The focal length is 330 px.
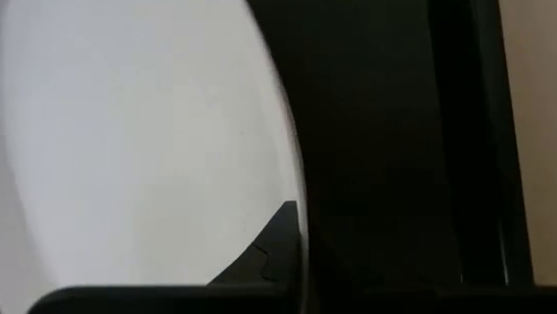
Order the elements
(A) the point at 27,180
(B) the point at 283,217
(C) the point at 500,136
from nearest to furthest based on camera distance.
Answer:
(B) the point at 283,217
(C) the point at 500,136
(A) the point at 27,180

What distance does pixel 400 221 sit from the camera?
0.492 ft

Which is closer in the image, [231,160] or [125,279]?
[231,160]

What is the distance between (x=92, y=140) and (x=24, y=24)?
78 millimetres

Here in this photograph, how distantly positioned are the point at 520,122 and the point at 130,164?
180 mm

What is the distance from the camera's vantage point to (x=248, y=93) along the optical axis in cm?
12.3

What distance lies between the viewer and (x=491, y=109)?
0.413 ft

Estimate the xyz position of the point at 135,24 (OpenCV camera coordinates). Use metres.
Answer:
(-0.062, -0.058, 0.143)

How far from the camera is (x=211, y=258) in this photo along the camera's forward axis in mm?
143

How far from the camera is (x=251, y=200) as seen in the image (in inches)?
5.07

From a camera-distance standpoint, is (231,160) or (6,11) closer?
(231,160)

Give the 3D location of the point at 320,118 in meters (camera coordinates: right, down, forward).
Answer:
(0.020, -0.019, 0.160)

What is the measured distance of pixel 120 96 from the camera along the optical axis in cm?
15.7

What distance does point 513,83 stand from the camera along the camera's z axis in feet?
0.475

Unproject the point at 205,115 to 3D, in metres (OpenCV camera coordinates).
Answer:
(-0.030, -0.017, 0.134)

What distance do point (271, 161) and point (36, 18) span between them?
0.157 m

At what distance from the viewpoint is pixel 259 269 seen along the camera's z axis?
0.063 m

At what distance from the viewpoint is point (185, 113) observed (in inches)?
5.50

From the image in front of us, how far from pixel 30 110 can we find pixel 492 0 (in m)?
0.239

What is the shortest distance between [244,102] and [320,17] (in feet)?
0.219

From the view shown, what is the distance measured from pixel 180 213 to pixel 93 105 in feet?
0.242

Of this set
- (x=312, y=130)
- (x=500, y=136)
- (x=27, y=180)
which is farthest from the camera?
(x=27, y=180)

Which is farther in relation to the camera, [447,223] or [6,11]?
[6,11]
